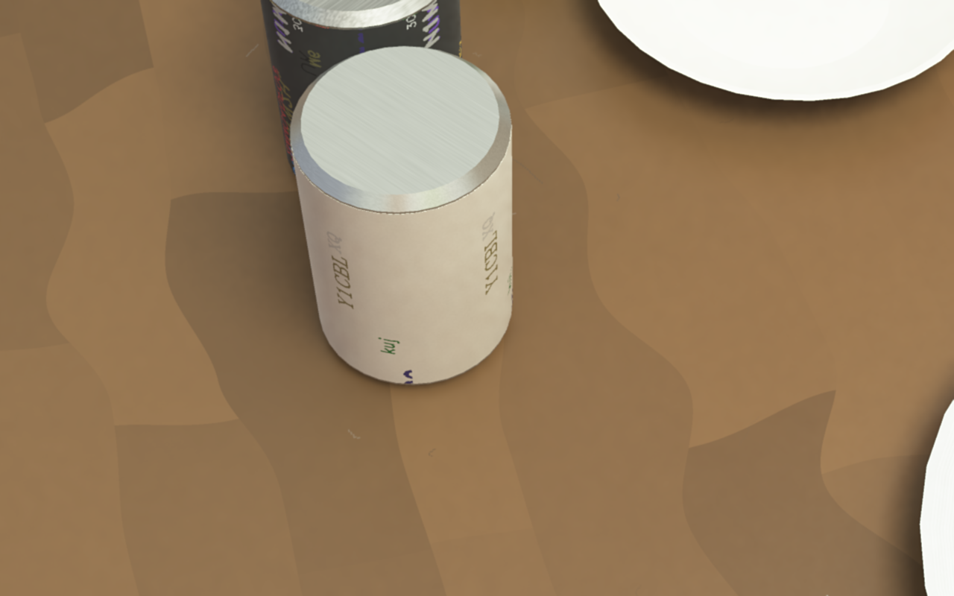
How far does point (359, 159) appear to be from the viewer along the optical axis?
54.1 cm

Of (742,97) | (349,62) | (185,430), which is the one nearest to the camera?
(349,62)

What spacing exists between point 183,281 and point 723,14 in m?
0.26

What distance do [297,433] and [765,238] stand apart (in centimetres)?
20.1

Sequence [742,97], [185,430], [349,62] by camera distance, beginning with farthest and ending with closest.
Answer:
[742,97] → [185,430] → [349,62]

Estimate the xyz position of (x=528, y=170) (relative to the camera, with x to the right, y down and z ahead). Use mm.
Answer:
(21, -52, 681)

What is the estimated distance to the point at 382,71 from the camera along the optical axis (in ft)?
1.85

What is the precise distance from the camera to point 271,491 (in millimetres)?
595

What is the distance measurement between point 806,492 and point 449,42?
20.9 centimetres

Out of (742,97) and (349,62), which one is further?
(742,97)

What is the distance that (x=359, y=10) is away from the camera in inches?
22.88

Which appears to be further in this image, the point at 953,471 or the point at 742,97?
the point at 742,97

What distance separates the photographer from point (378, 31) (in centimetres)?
58.5

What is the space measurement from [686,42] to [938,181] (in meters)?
0.12

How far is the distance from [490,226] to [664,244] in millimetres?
117

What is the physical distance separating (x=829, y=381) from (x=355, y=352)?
0.18 metres

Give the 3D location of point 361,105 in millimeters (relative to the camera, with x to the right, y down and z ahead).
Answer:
(-38, -64, 555)

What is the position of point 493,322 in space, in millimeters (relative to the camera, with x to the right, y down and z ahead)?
(6, 9, 609)

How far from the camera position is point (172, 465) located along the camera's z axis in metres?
0.60

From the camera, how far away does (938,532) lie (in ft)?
1.82

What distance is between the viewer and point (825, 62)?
707mm

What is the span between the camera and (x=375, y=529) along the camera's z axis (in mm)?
585
